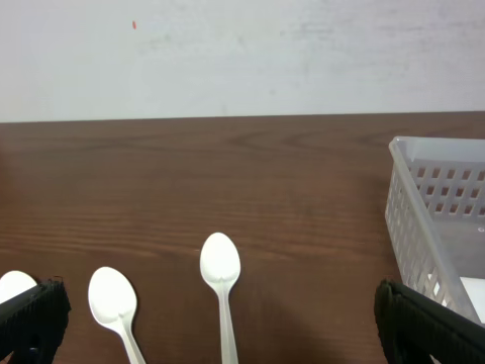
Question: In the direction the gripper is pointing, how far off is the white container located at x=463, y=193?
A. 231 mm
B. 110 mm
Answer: A

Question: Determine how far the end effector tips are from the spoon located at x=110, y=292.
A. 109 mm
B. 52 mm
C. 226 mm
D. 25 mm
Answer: C

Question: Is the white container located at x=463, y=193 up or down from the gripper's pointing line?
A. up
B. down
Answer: B

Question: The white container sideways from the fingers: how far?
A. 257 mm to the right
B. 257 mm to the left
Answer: A

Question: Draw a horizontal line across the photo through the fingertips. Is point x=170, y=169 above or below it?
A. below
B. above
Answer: B

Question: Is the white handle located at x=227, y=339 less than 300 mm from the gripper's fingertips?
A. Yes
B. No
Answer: A

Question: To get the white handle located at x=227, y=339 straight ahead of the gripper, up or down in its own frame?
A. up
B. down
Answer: B

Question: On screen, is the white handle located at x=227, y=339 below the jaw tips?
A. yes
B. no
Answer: A

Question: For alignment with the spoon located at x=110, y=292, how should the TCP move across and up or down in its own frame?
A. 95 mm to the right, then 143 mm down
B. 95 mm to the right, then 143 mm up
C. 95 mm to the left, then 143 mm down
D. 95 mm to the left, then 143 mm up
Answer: C

